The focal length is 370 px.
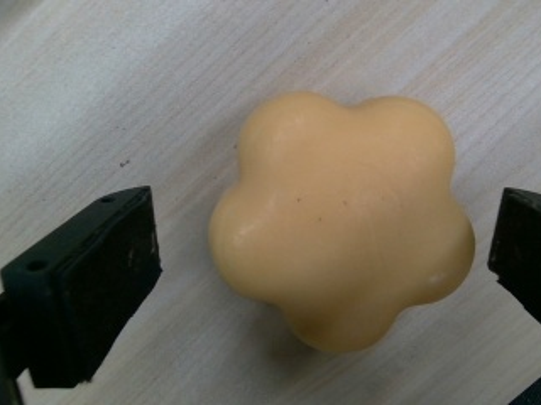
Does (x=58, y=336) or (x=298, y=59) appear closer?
(x=58, y=336)

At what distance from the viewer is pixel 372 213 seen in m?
0.078

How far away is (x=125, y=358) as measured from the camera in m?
0.122

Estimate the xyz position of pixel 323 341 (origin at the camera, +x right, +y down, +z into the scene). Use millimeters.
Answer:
(13, 33, 85)

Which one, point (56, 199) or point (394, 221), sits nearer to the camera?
point (394, 221)

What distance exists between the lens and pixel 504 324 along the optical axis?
117mm

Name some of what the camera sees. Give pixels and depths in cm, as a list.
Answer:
- pale orange flower-shaped soap (340, 221): 7.8 cm

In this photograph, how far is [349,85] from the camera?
0.109 meters

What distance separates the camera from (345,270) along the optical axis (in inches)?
3.15

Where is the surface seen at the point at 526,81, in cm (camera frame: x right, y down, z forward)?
(8.0, -3.8, 10.7)

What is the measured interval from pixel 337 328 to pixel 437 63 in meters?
0.083

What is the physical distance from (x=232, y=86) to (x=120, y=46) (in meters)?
0.034

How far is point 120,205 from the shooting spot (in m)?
0.084

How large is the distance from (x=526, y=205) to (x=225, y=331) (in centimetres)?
9.3

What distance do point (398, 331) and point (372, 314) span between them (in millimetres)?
44

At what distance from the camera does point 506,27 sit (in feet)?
0.345

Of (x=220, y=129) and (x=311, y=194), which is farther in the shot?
(x=220, y=129)

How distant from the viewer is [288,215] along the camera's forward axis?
0.260ft
